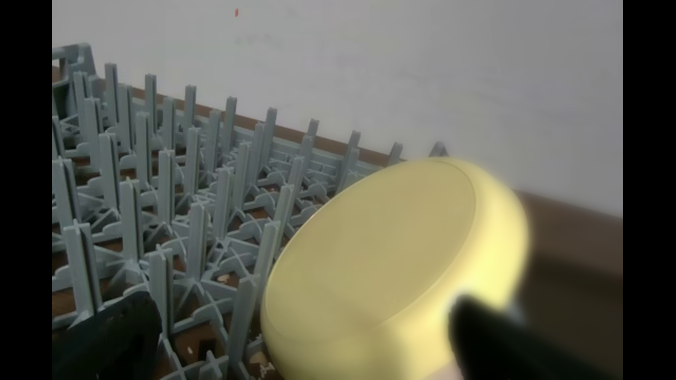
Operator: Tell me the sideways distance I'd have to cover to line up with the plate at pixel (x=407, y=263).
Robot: 53 mm right or so.
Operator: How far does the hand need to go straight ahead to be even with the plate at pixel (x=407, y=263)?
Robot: About 68 mm, forward only.
